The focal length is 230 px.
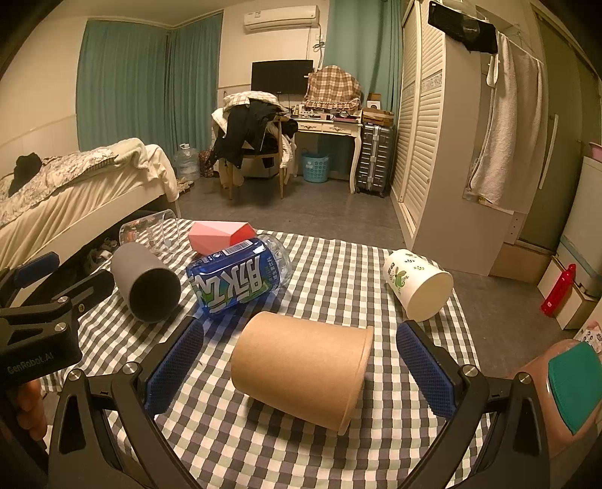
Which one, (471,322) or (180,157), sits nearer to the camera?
(471,322)

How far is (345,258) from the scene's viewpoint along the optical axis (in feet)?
1.199

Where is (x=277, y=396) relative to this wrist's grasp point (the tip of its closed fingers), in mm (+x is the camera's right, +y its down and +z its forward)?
(-17, 58, 2)

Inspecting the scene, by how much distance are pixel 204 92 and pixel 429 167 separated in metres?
3.009

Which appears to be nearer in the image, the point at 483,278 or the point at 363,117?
the point at 483,278

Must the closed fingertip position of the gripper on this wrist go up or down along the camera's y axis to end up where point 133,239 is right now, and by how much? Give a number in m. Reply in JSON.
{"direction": "up", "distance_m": 0.058}

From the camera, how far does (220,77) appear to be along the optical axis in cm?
229.1

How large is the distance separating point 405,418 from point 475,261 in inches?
54.66

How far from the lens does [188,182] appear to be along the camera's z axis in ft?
7.338

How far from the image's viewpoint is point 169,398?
64mm

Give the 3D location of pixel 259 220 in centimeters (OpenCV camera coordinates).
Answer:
(-29.6, -22.8, 162.6)

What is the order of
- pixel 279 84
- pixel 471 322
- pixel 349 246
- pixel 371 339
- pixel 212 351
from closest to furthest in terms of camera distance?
pixel 371 339 → pixel 212 351 → pixel 349 246 → pixel 471 322 → pixel 279 84

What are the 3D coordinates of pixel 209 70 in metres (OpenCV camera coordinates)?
(-1.260, -2.493, 2.259)

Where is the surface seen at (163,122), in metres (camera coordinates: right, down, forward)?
(-2.077, -1.967, 2.657)

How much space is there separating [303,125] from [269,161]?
51.2 centimetres

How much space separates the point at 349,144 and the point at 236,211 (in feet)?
4.596

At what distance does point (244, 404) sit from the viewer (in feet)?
0.542

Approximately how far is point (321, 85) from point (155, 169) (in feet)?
6.117

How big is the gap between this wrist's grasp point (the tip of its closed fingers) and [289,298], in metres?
0.158

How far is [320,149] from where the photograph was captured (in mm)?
2451

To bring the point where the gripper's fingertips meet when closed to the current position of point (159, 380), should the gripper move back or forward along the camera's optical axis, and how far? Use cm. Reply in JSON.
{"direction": "back", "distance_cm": 6.8}

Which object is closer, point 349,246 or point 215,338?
point 215,338

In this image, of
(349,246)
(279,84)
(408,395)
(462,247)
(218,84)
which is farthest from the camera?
(218,84)

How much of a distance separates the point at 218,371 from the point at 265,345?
8.8cm

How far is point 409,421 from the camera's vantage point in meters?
0.149

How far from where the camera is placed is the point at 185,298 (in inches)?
10.57

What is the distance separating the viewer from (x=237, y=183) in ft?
6.514
